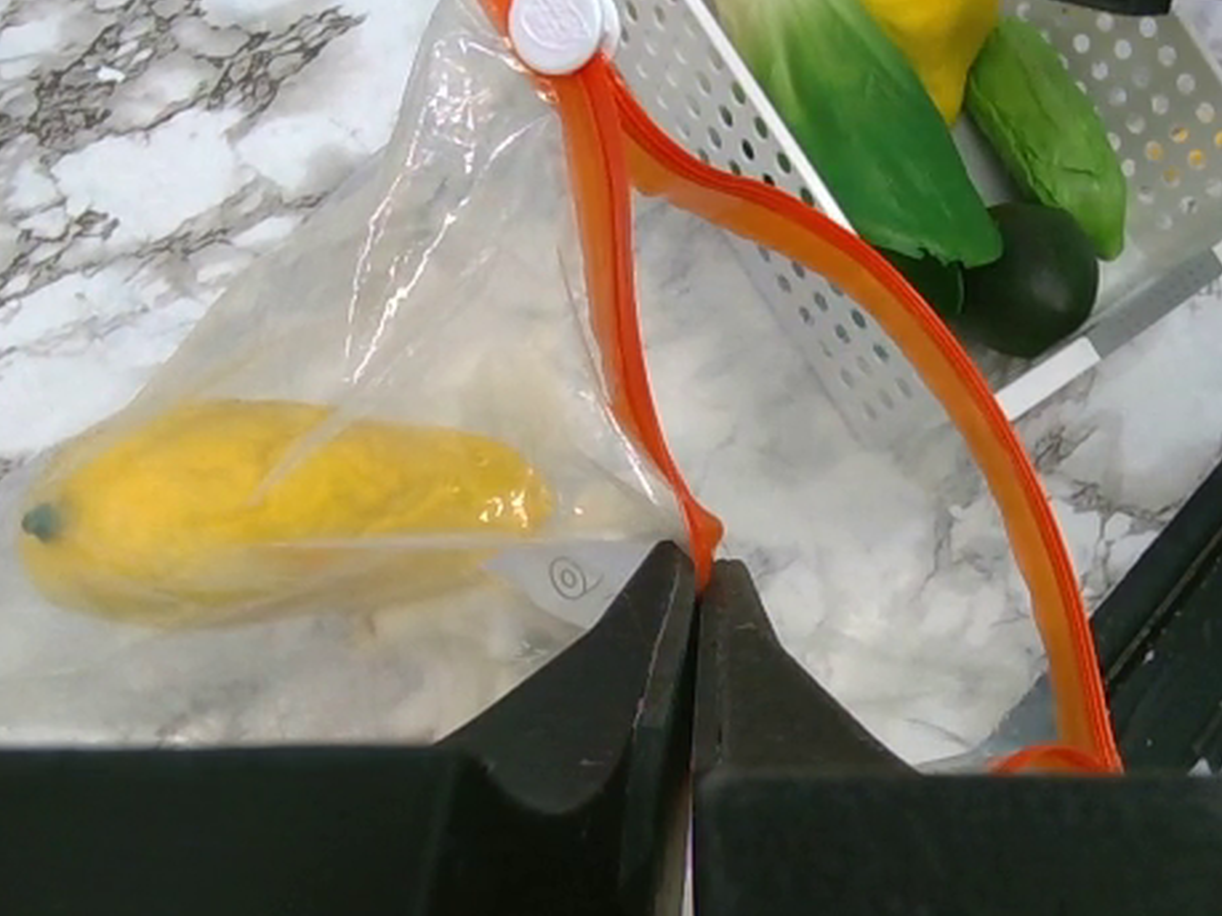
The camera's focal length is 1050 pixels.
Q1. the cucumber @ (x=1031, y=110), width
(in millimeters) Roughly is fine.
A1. 40 mm

